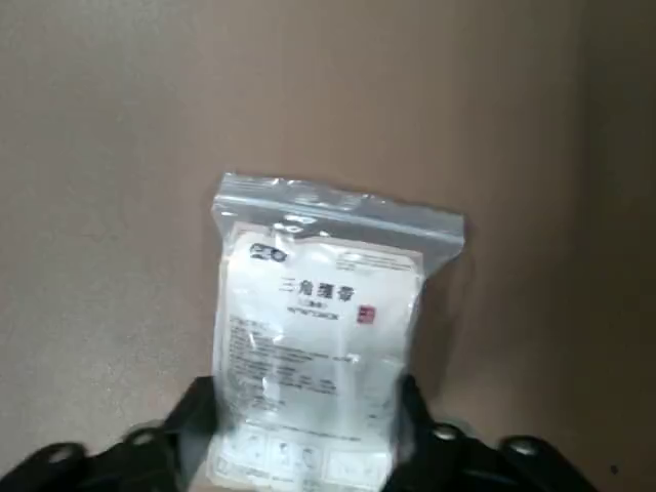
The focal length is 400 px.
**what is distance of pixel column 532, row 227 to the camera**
15.3 centimeters

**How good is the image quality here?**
Slightly blurry and dim, darker on the right

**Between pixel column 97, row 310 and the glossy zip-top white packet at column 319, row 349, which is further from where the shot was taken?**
pixel column 97, row 310

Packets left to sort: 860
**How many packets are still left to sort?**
860 packets

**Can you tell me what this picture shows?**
A clear zip-top bag containing a white packet printed with East Asian characters sits between two black gripper fingers against a plain brownish surface.

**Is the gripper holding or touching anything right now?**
Its black fingers are on either side of a clear zip-top bag with a white printed packet inside.

